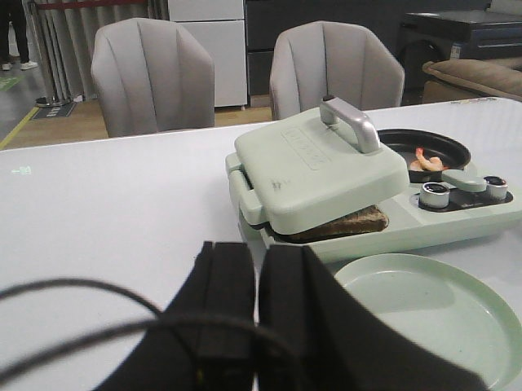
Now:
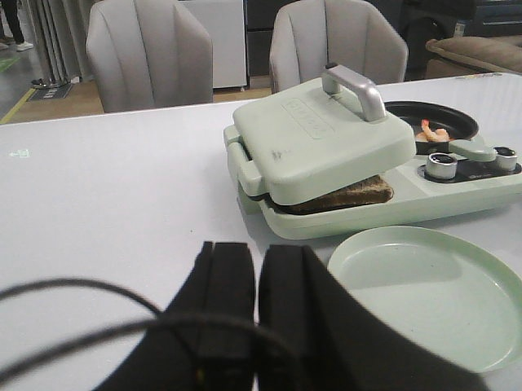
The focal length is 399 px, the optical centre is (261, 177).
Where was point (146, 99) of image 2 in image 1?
[149, 120]
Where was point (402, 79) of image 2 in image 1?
[399, 102]
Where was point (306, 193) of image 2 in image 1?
[305, 223]
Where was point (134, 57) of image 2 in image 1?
[138, 79]
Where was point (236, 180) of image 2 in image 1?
[237, 207]
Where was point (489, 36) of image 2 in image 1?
[485, 58]
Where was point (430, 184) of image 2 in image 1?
[424, 213]
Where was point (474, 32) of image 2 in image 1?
[469, 54]
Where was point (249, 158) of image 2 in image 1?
[251, 187]
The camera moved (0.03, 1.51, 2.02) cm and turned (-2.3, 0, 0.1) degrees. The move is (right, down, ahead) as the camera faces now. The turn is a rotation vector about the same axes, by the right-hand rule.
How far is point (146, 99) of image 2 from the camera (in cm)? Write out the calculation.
Same point in image 1: (149, 120)
Lens distortion: small
With the camera's turn undone = (149, 120) rotated by (2.3, 0, -0.1) degrees = (148, 104)
Disparity in y = 104 − 99 = 5 px, too small to triangulate
Depth by eye ≈ 170.2 cm
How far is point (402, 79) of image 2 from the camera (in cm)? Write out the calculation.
Same point in image 1: (399, 102)
Lens distortion: small
With the camera's turn undone = (399, 102) rotated by (2.3, 0, -0.1) degrees = (400, 85)
Disparity in y = 85 − 79 = 6 px, too small to triangulate
Depth by eye ≈ 137.1 cm
